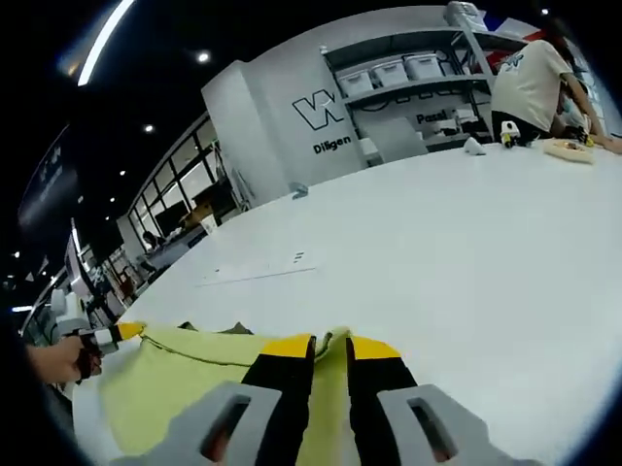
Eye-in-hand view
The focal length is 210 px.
camera distance the point at (322, 117) minus the point at (411, 127) (m):
0.86
deeper of the point at (277, 160) and the point at (222, 297):
point at (277, 160)
the point at (454, 343) → the point at (222, 297) length (m):
0.29
